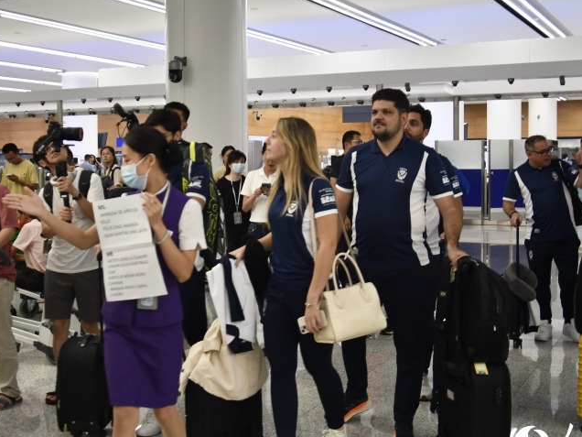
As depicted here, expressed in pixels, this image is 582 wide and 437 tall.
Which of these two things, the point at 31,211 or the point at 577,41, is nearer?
the point at 31,211

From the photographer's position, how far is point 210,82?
831 cm

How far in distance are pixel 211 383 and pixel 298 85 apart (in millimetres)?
12406

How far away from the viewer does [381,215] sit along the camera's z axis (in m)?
3.86

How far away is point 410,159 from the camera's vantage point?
390 cm

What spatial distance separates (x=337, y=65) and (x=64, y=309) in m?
11.5

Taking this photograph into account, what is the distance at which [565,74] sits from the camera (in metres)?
13.0

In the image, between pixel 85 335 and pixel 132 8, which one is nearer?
pixel 85 335

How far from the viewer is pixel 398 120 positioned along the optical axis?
3.91m

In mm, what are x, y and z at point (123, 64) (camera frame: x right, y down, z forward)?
(-4154, -3805, 19733)

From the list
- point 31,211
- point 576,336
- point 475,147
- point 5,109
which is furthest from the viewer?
point 5,109

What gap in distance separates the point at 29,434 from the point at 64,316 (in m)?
0.74

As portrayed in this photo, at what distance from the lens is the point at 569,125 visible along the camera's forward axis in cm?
2728

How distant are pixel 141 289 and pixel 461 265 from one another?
1.60 metres

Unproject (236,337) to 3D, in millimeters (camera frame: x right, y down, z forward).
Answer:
(-248, 543, 3636)

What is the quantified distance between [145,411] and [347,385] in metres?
1.20

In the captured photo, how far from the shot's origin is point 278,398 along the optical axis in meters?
3.57

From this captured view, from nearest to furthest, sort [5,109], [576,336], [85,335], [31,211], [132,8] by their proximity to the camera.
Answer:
1. [31,211]
2. [85,335]
3. [576,336]
4. [132,8]
5. [5,109]

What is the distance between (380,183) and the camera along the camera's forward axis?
12.8 ft

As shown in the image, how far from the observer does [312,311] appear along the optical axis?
339 cm

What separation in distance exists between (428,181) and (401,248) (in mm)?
359

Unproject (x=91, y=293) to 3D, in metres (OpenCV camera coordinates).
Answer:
(-1.19, 0.45, 4.77)

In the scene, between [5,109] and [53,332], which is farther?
[5,109]
